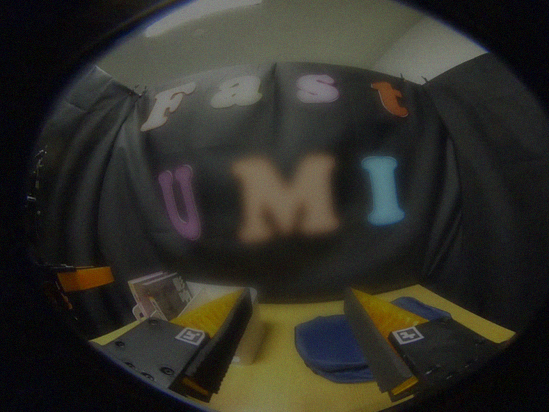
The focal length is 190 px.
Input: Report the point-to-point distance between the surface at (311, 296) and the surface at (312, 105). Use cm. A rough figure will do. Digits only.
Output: 86
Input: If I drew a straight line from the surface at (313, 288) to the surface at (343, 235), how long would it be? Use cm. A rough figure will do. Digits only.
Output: 26
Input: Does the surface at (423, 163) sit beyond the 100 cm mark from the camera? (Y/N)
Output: N
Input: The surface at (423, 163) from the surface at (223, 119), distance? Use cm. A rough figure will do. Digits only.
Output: 89
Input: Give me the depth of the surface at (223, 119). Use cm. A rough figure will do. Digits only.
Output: 64
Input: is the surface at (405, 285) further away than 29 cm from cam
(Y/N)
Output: Y
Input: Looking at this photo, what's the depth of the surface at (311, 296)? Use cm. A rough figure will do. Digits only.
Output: 62
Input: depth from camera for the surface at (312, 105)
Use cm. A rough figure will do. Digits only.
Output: 63
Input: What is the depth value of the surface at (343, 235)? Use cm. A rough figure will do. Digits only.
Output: 62
